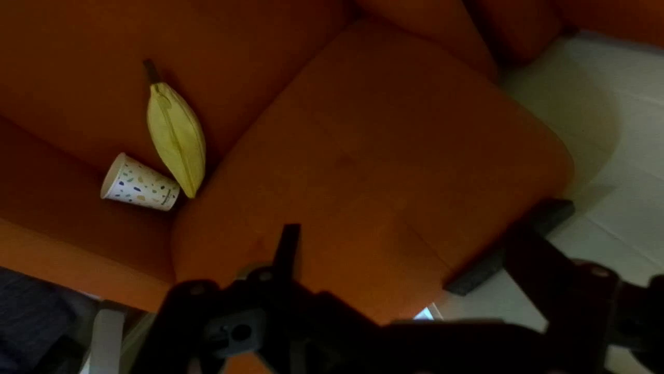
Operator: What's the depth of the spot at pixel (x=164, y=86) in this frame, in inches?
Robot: Approx. 25 in
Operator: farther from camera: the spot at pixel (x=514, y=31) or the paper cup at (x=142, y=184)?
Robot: The paper cup at (x=142, y=184)
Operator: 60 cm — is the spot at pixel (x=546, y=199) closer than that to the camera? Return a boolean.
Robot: True
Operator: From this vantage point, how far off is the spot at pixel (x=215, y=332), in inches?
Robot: Approx. 4 in
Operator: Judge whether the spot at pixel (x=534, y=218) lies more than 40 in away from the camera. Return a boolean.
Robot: False
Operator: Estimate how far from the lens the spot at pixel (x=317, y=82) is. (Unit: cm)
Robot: Approx. 65 cm
